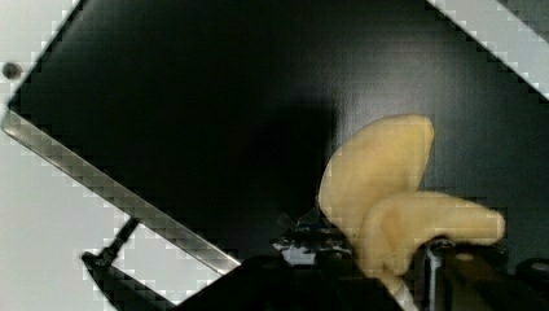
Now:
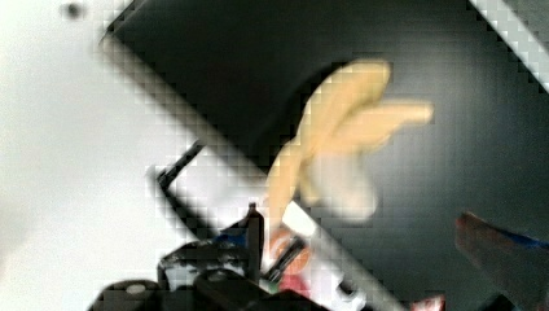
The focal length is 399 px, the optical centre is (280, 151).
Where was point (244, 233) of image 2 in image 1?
on the gripper
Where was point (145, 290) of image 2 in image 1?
on the gripper
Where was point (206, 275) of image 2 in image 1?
on the gripper
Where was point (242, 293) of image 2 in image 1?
on the gripper
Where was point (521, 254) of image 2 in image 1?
on the gripper
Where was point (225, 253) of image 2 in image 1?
on the gripper
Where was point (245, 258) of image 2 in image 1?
on the gripper
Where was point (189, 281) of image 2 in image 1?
on the gripper
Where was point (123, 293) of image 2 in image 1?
on the gripper
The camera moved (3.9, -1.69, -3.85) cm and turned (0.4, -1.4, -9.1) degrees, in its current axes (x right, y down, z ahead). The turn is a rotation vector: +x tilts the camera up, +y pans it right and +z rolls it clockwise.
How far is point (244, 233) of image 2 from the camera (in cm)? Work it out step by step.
Same point in image 1: it moves with the camera, so can't triangulate
Estimated depth ~ 13.4 cm
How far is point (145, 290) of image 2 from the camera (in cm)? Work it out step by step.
Same point in image 1: it moves with the camera, so can't triangulate
Estimated depth ~ 9.2 cm
